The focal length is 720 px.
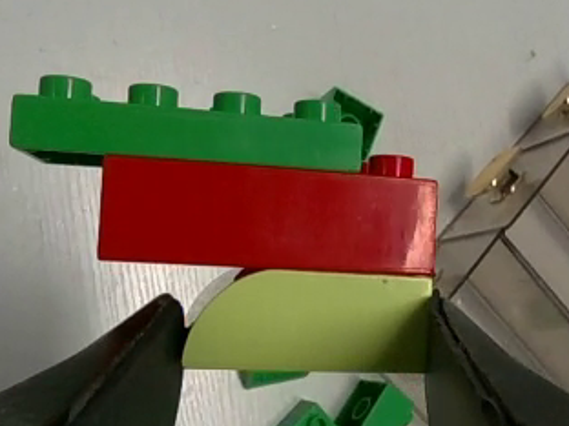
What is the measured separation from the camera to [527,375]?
98mm

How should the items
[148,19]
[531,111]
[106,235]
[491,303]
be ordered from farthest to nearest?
[531,111] > [491,303] > [148,19] > [106,235]

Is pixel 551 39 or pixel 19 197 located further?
pixel 551 39

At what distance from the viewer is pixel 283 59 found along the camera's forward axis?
0.394 metres

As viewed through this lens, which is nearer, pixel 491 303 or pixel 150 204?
pixel 150 204

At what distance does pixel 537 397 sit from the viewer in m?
0.090

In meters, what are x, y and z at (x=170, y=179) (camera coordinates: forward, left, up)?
(0.132, 0.020, 0.006)

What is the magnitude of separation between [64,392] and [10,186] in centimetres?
26.2

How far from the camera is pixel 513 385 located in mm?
94

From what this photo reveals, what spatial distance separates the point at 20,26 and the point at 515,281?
0.913ft

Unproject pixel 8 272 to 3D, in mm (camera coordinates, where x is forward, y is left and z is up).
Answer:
(329, 124, -27)

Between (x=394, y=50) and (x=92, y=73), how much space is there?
6.83 inches

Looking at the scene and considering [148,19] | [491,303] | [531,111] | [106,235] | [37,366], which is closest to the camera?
[106,235]

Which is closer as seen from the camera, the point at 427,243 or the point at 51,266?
the point at 427,243

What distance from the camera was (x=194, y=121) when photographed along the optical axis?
0.133m

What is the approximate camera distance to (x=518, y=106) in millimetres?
447

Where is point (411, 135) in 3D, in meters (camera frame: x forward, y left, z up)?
(0.416, -0.075, 0.045)

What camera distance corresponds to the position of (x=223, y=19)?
0.386 m

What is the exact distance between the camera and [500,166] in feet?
1.256

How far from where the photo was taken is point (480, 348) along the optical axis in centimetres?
11.0

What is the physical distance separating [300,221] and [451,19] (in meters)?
0.343

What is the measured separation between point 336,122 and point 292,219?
20mm
